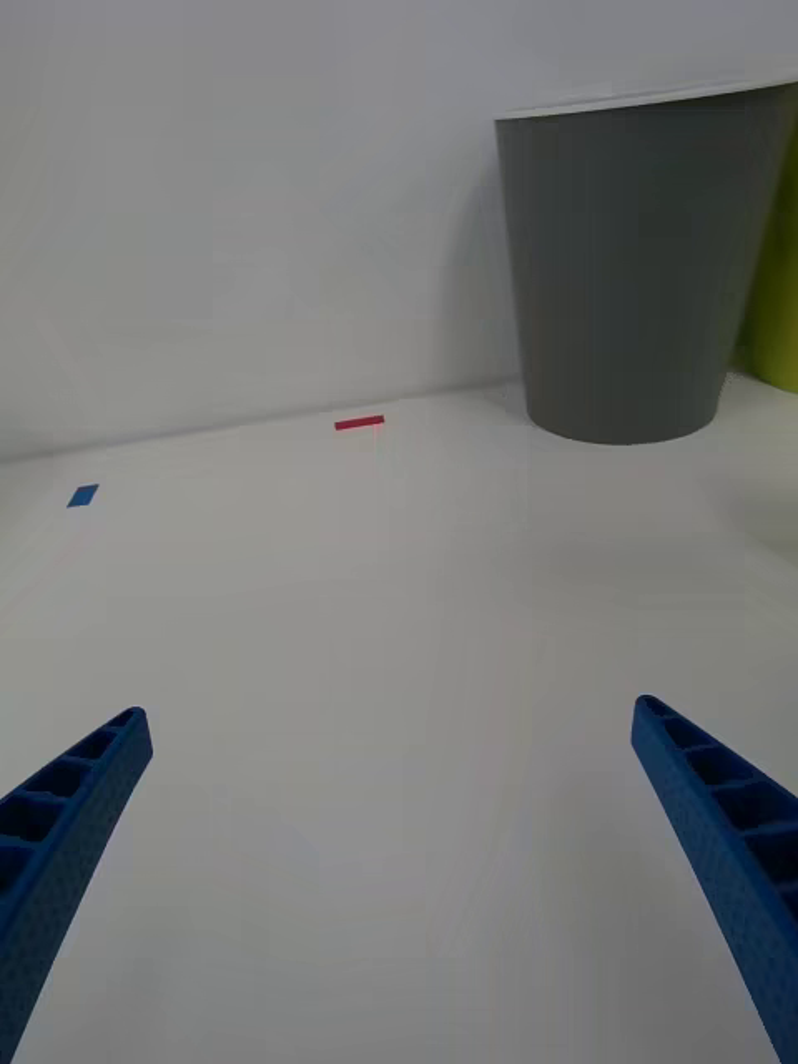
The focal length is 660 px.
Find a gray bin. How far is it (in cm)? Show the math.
Pixel: (639, 268)
Edges: (645, 98), (682, 437)
Size in the image = sqrt((682 - 645)^2 + (437 - 98)^2) = 341 px
True size ≈ 23.4 cm
Distance = focal length * true size / size in the image = 660 * 23.4 / 341 = 45.3 cm
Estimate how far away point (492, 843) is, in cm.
23.3
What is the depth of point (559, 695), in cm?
29.6
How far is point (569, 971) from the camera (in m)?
0.192
